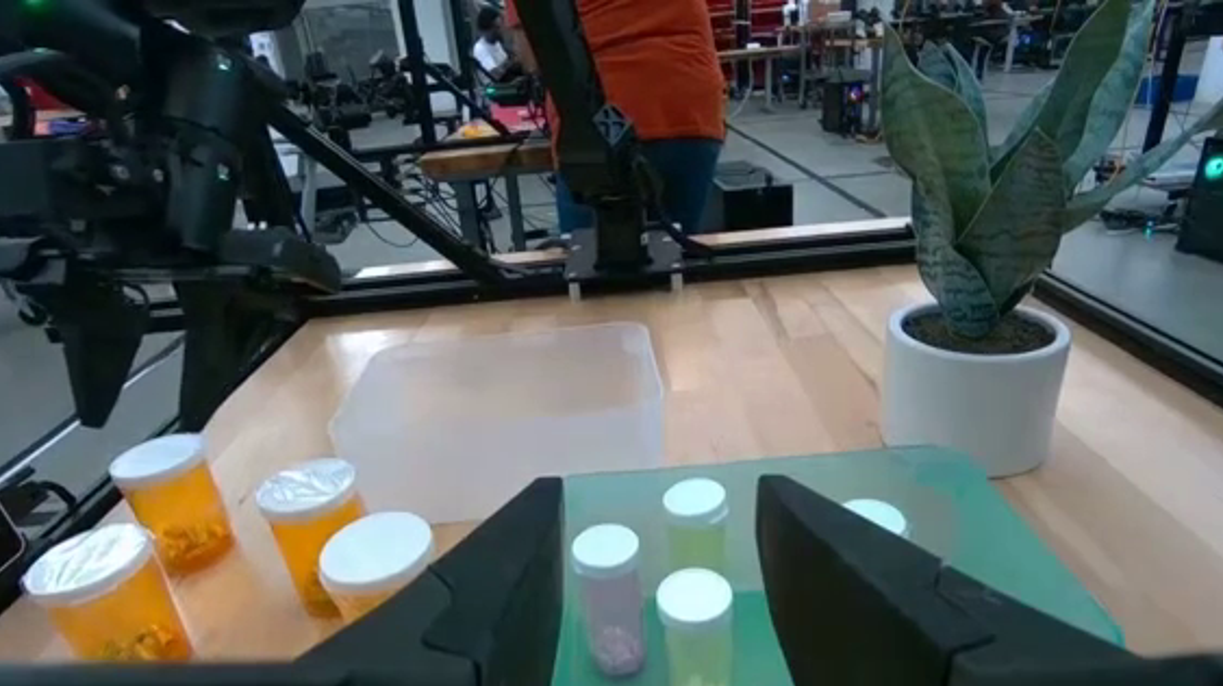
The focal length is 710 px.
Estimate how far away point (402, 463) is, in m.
0.38
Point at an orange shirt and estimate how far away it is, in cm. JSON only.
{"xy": [650, 35], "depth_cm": 107.5}
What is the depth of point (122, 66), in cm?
32.3
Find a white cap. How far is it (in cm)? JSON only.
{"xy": [379, 552], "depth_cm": 27.3}
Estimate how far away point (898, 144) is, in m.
0.34
